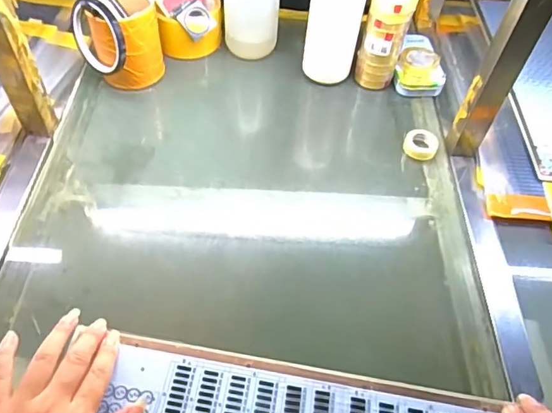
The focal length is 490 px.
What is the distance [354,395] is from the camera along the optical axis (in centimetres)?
41.2

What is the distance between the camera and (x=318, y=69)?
2.052 feet

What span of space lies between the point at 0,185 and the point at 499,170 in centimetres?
54.8

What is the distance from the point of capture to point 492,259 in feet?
1.653

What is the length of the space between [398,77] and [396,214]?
20.5 centimetres

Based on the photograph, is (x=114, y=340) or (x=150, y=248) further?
(x=150, y=248)

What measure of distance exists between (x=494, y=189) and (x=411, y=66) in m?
0.192

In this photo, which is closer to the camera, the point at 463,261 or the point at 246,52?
the point at 463,261

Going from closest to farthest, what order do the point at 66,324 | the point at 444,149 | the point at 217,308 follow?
the point at 66,324 < the point at 217,308 < the point at 444,149

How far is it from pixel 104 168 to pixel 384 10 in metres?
0.367

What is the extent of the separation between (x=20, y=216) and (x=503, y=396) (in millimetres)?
486

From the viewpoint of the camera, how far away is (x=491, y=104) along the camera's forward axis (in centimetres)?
51.2

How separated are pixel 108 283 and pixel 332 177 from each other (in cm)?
26.6

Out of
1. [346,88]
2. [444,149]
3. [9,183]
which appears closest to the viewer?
[9,183]

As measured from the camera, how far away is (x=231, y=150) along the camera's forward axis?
1.893 feet

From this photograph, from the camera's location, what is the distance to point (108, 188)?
52.5cm

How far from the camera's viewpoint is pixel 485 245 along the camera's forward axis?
1.694ft

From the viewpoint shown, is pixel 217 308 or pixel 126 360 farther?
pixel 217 308

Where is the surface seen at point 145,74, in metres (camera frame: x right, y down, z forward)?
(-0.165, -0.167, 0.603)

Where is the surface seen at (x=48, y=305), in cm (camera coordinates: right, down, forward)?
(-20.9, 9.1, 44.4)

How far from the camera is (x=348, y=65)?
62.2 cm

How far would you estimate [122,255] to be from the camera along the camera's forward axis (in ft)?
1.557

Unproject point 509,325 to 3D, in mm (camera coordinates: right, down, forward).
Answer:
(212, 108, 451)
